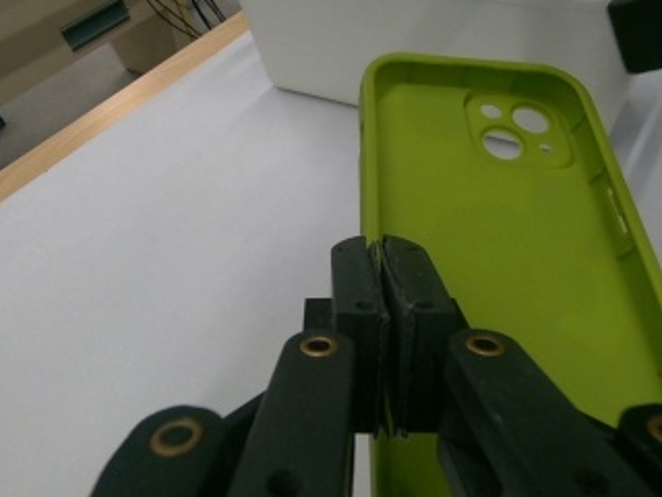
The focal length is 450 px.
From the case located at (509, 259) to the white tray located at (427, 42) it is 19.7 centimetres.
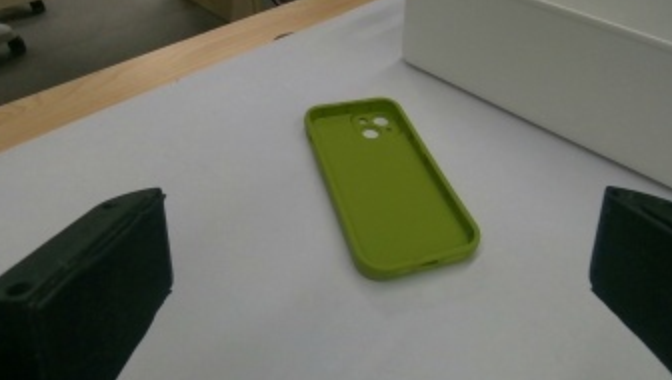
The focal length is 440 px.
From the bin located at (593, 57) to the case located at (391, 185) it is 15.7 centimetres.
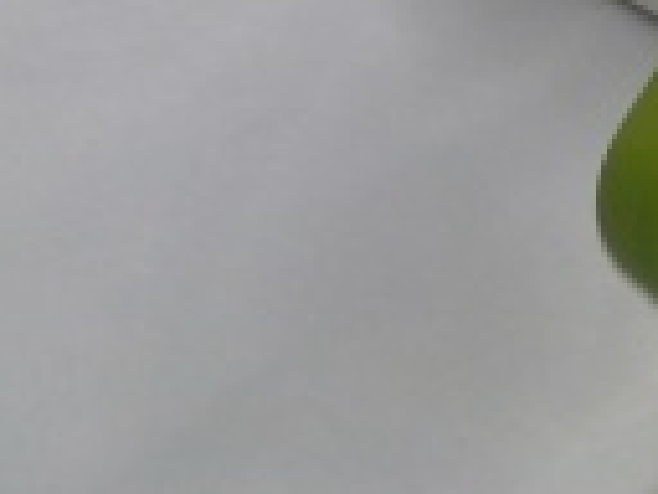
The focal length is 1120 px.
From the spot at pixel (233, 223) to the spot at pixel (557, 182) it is 9.1 centimetres.
